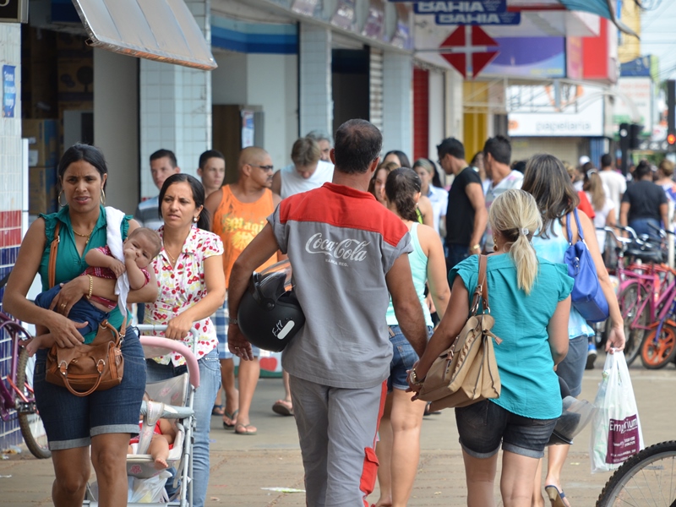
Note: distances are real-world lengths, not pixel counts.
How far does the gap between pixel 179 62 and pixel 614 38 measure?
59413 millimetres

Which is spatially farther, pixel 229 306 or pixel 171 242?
pixel 171 242

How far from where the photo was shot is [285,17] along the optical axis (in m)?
26.3

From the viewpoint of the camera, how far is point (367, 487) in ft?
26.6

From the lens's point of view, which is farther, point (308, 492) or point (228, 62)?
point (228, 62)

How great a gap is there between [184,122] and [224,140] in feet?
21.4

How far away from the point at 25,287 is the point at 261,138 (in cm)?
1901

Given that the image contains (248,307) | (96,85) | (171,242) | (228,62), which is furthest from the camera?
(228,62)

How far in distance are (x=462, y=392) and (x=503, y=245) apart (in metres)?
0.84

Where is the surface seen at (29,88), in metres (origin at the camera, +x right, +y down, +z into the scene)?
(-3.22, -1.73, 22.20)

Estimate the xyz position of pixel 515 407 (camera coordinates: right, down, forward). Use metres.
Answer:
(0.71, 0.62, 8.48)

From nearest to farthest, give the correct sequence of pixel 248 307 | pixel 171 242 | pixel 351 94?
pixel 248 307 → pixel 171 242 → pixel 351 94

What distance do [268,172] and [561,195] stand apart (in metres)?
4.92

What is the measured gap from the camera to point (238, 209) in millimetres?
15273

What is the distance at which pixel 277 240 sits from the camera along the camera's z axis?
8.19 metres

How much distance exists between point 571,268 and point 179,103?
9763 mm

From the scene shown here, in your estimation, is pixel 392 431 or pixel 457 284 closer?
pixel 457 284

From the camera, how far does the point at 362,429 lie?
797cm

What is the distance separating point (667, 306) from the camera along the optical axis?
21.1 m

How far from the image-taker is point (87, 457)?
333 inches

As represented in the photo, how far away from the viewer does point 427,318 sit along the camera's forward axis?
1124cm

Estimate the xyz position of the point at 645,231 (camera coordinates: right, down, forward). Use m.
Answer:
(3.91, -0.28, 27.03)

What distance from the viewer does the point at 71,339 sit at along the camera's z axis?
806 centimetres
